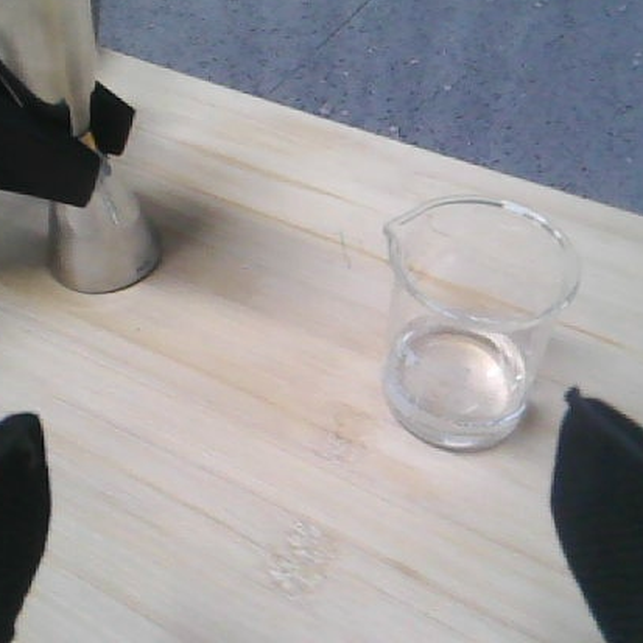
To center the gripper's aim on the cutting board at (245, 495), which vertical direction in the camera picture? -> down
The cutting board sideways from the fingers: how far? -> left by 0.017 meters
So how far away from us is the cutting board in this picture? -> about 0.213 meters
